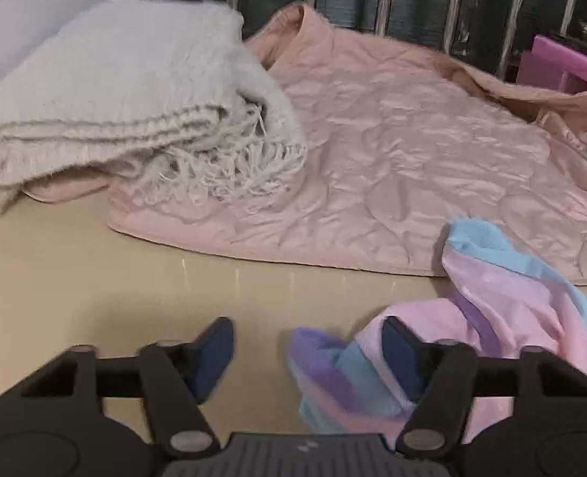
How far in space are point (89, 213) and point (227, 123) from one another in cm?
13.4

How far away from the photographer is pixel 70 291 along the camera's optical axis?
23.1cm

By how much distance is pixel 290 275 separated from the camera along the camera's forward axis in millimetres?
254

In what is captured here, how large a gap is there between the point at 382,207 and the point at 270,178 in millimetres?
90

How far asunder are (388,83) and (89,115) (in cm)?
44.2

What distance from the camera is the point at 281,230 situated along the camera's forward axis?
0.908ft

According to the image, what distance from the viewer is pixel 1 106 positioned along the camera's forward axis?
277mm

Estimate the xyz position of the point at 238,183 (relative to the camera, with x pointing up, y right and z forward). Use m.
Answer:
(0.042, -0.042, 0.299)

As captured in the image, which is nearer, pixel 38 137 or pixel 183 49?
pixel 38 137

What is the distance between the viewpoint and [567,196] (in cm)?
34.7

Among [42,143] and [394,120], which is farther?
[394,120]

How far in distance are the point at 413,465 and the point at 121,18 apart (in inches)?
18.61

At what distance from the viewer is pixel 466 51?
714mm

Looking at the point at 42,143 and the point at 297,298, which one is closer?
the point at 297,298

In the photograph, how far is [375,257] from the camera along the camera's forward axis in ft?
0.867

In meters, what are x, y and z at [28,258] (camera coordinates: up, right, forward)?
(-0.016, -0.198, 0.250)

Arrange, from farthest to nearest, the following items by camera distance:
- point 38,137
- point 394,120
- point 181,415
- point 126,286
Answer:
point 394,120 → point 38,137 → point 126,286 → point 181,415

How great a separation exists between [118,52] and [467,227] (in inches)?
13.43

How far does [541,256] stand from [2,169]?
450mm

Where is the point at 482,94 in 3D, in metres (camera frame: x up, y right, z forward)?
(0.234, 0.306, 0.569)

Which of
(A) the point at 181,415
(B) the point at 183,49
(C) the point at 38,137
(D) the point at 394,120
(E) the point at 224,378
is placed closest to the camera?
(A) the point at 181,415

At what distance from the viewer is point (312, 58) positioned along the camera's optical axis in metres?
0.610

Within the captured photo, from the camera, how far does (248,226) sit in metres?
0.278
